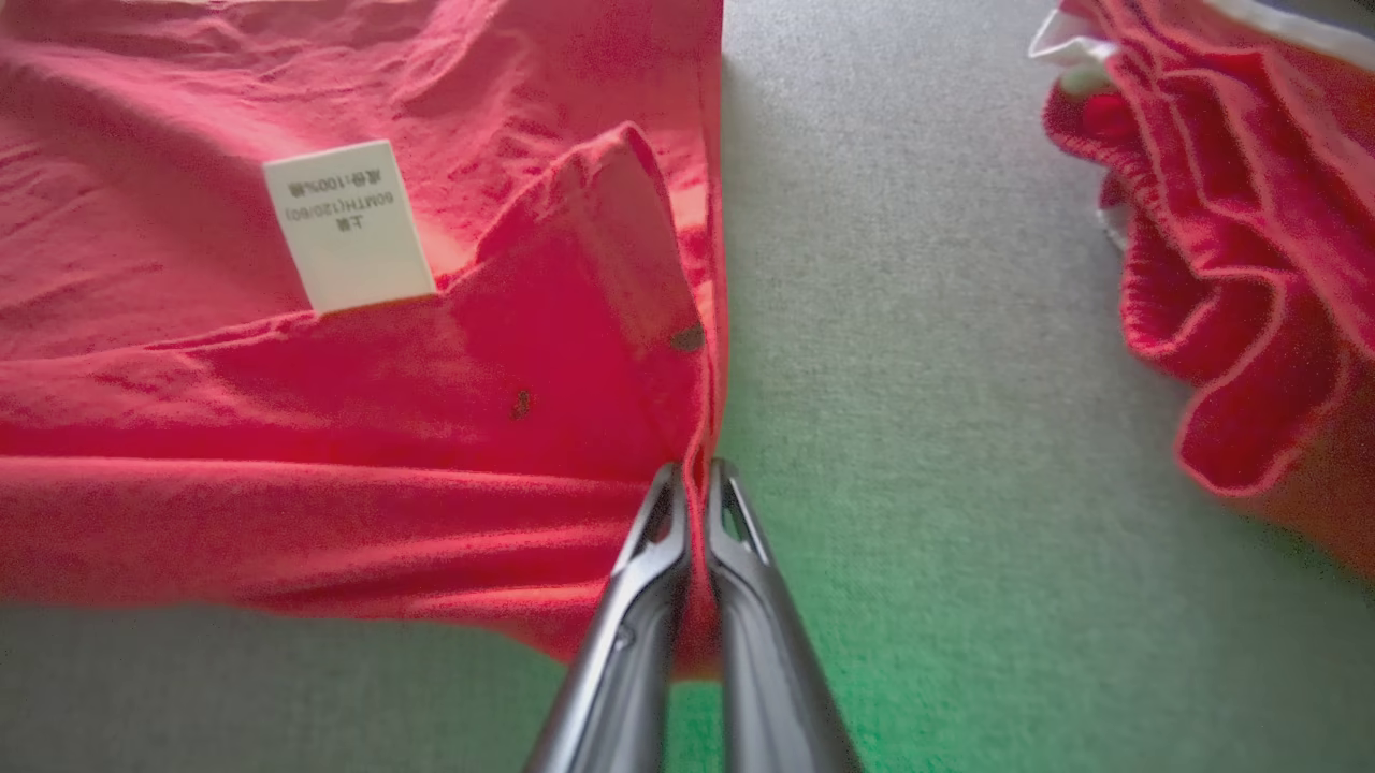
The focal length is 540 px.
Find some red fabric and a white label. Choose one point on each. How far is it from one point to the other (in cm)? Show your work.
Red fabric: pixel (384, 460), depth ≈ 12.6 cm
White label: pixel (379, 239), depth ≈ 12.5 cm
Difference across the image ≈ 5.2 cm
Depth difference = 12.6 - 12.5 = 0.1 cm
Distance = √(difference across the image² + depth difference²) = √(5.2² + 0.1²) = 5.2 cm
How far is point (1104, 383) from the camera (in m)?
0.140
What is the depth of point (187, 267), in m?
0.152
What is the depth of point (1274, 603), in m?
0.117
